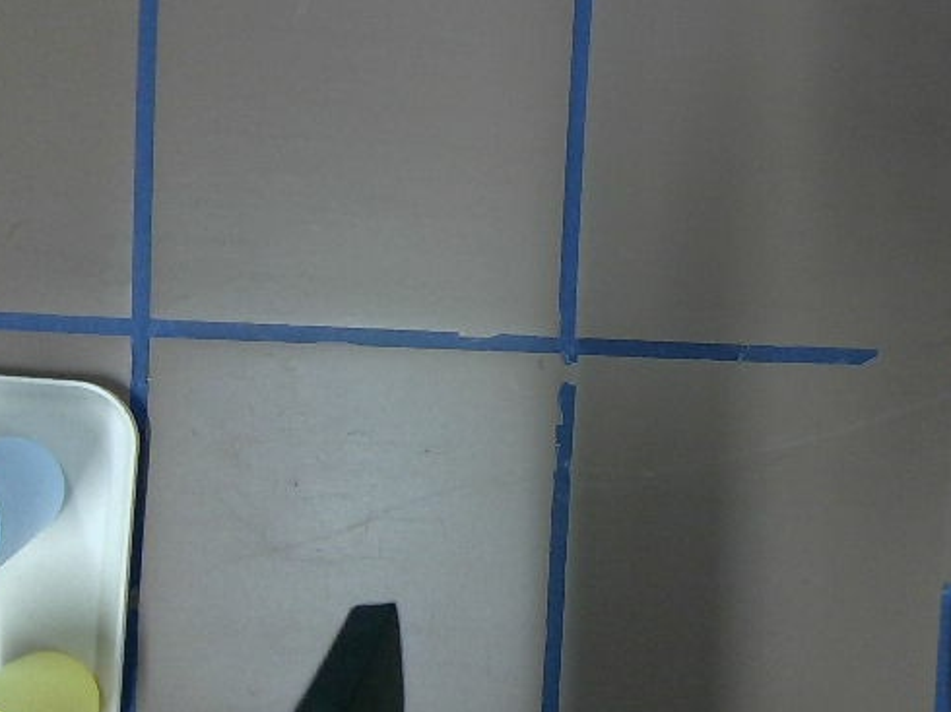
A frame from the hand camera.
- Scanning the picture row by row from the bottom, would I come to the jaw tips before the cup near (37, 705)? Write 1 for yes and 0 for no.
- 0.
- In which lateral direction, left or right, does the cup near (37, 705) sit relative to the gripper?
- Confirmed: left.
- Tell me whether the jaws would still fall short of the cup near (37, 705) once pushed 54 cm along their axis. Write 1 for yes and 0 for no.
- 0
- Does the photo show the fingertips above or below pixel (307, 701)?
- The fingertips appear above pixel (307, 701) in the photo.
